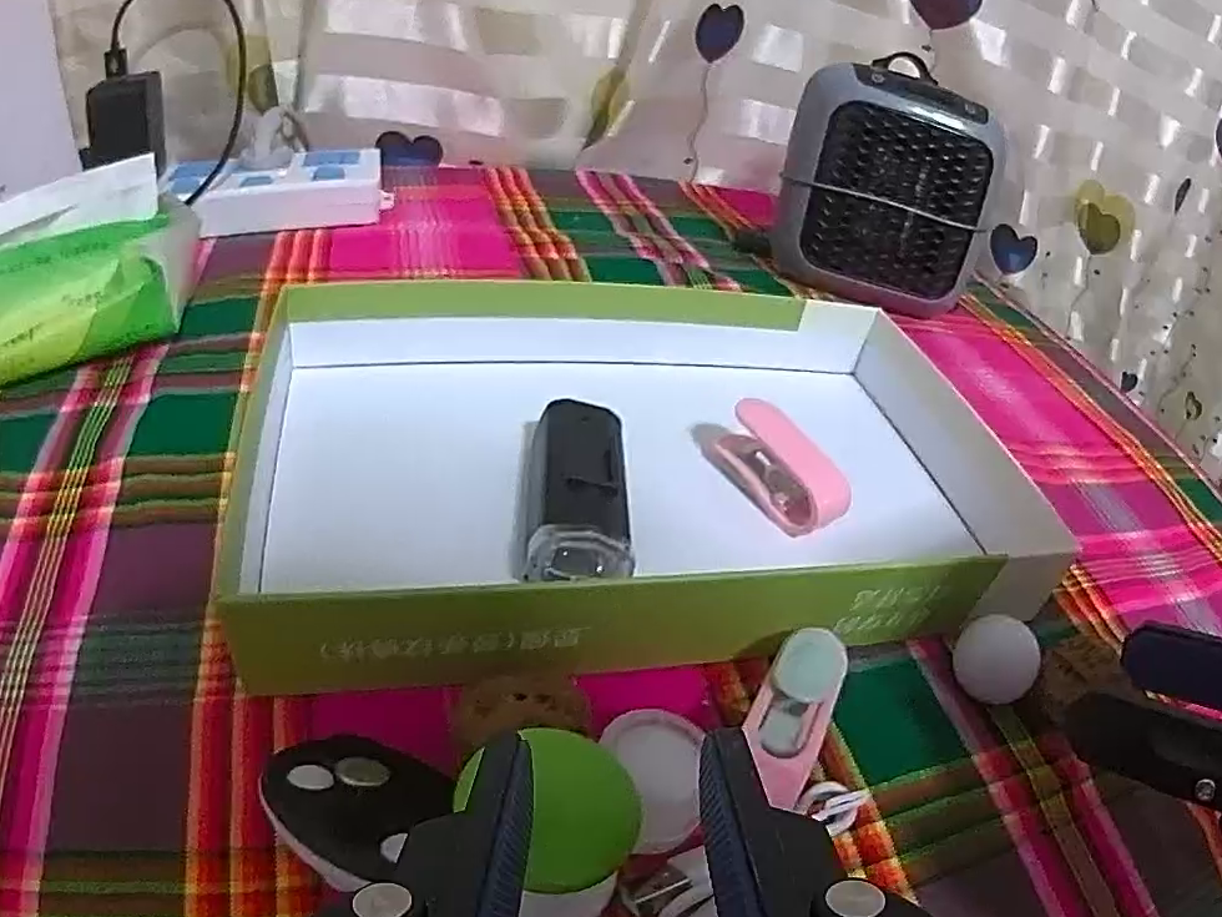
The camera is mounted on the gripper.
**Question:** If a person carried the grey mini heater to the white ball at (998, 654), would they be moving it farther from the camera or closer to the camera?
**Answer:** Closer

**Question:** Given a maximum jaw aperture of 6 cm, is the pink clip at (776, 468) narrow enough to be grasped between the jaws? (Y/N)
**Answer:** Y

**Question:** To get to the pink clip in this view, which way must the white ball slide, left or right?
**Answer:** Left

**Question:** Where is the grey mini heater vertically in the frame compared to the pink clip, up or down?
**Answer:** Up

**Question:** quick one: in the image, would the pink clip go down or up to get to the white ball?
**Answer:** Down

